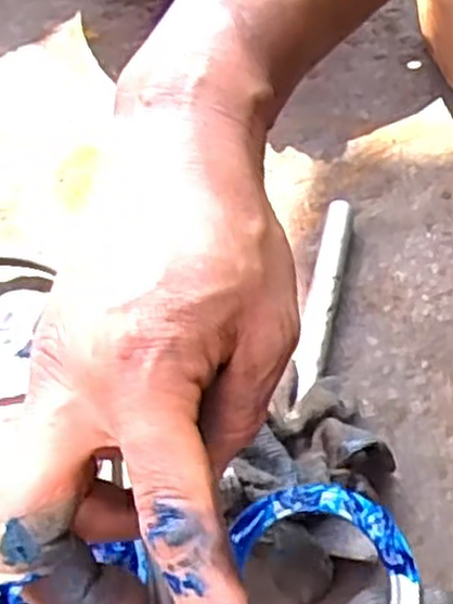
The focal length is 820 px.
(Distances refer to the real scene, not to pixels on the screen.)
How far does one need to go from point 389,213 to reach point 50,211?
0.271 meters

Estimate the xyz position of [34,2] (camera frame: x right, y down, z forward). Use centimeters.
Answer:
(-19.5, -30.7, 83.8)

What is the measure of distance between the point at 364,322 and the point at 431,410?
0.080m

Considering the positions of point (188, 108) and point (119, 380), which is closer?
point (119, 380)

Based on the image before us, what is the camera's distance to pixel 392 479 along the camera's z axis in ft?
1.675

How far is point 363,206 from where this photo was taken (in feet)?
2.134

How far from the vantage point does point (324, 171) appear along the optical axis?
0.679m

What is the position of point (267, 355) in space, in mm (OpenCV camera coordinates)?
(13, 17, 262)

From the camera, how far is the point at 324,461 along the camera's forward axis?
0.478 metres

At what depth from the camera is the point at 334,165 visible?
681mm

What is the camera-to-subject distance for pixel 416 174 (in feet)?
2.180

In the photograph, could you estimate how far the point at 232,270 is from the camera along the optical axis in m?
0.248

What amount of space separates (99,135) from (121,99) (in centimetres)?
44.1

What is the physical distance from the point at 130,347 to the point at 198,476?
0.041m

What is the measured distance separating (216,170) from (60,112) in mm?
506

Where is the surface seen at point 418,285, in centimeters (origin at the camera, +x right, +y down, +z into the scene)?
(14.4, -1.3, 60.1)

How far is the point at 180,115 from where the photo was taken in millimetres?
262

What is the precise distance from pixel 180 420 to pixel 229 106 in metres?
0.103

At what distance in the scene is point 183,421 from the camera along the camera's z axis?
0.234m
